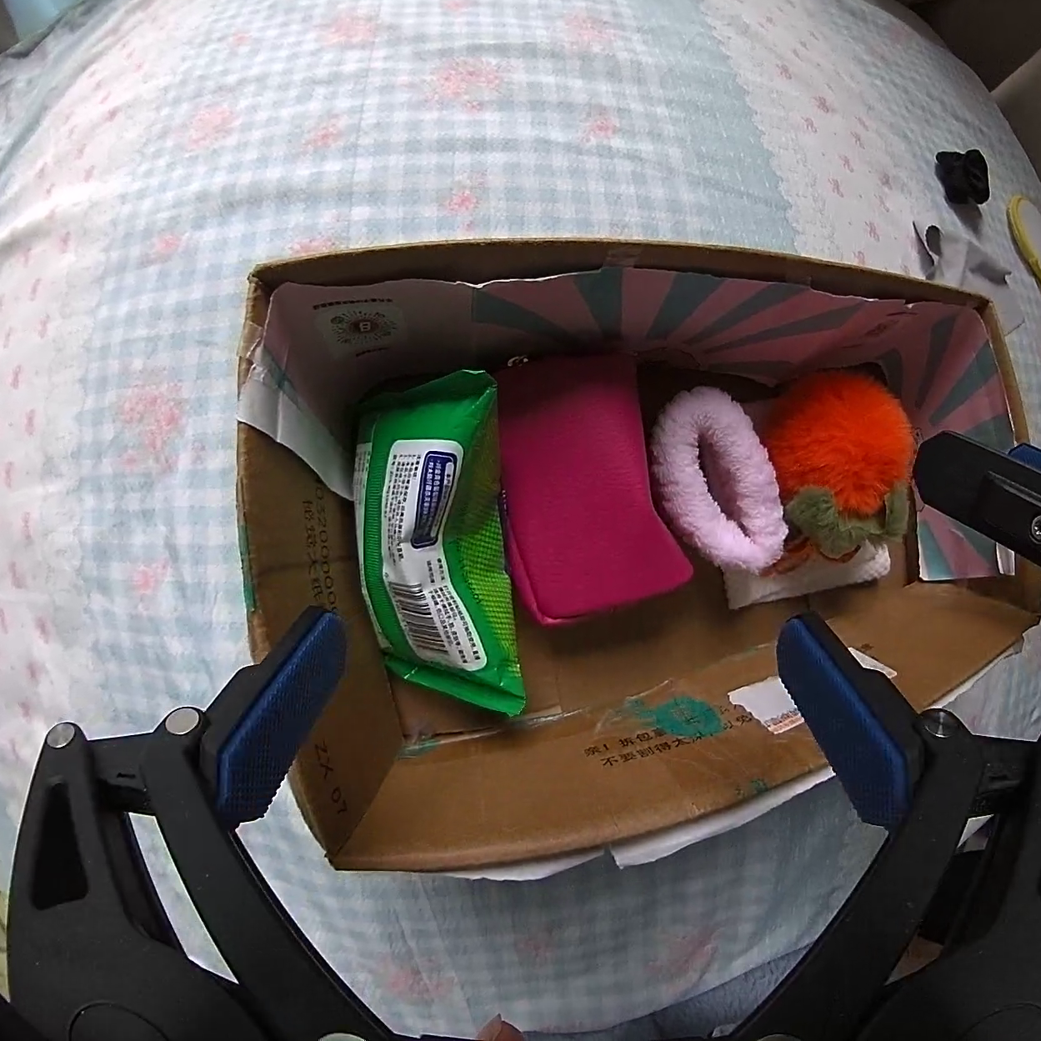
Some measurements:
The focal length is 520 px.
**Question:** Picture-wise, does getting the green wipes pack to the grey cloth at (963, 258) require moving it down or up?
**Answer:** up

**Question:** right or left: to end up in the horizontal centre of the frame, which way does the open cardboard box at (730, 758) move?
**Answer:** left

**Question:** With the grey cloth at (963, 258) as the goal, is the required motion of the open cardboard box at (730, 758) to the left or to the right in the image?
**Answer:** right

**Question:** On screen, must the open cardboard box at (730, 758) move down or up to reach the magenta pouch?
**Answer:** up

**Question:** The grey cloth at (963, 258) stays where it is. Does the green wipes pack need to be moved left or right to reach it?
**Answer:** right

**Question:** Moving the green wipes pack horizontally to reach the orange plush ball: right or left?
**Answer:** right

